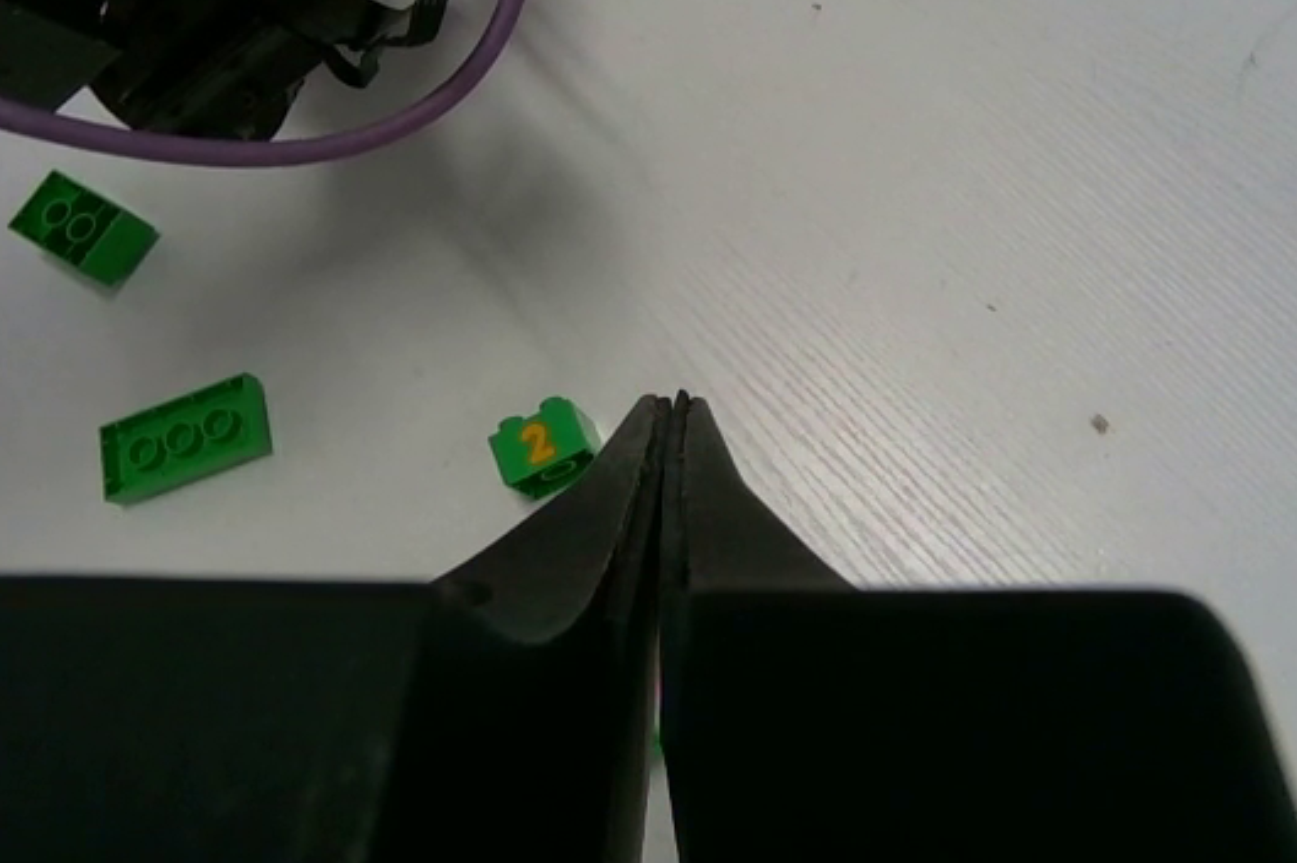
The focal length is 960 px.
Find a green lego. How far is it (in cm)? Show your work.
Position in the image: (209, 432)
Endpoints: (104, 471), (267, 410)
Span in the image = sqrt((267 - 104)^2 + (471 - 410)^2) = 174 px
Physical span ≈ 6.8 cm
Depth = focal length * physical span / span in the image = 960 * 6.8 / 174 = 37.5 cm
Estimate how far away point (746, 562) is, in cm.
8.5
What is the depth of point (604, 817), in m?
0.067
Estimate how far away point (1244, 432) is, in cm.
32.4
